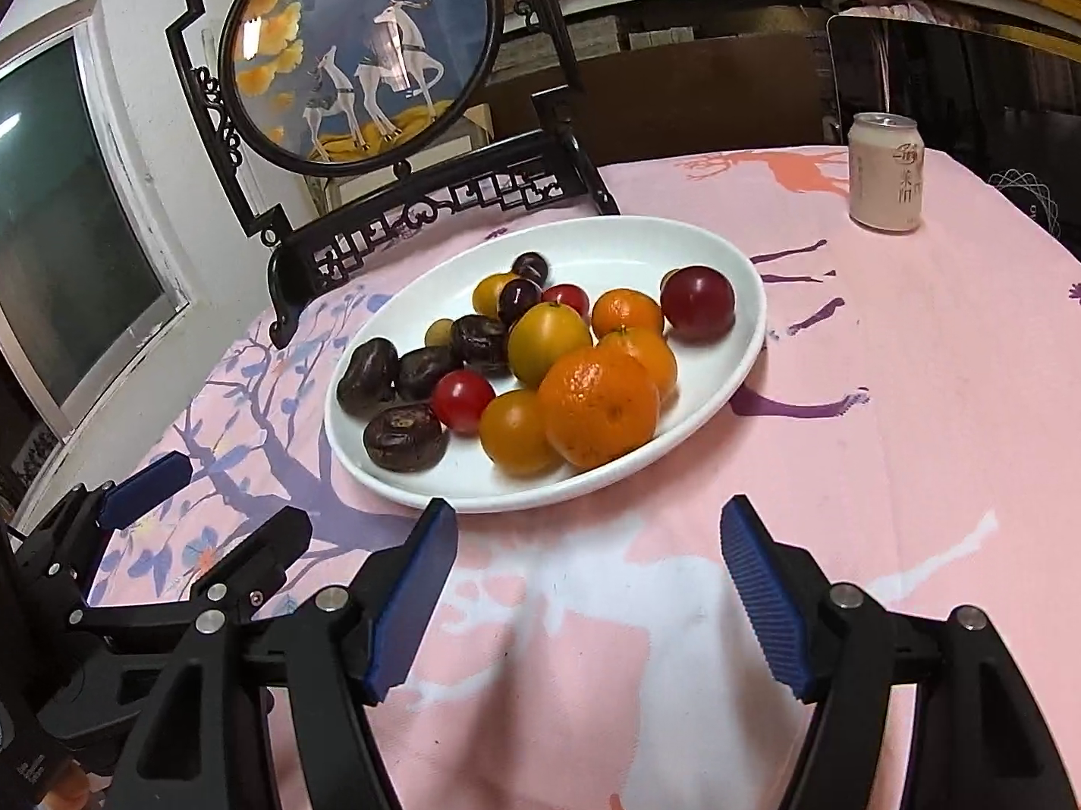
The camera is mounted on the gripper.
In this image, the depth of the white oval plate is roughly 32.5 cm.
The drink can is at a depth of 26.1 cm.
The orange at x=596, y=397 is roughly 4.2 cm across.
The picture puts the orange at x=596, y=397 at a depth of 16.2 cm.
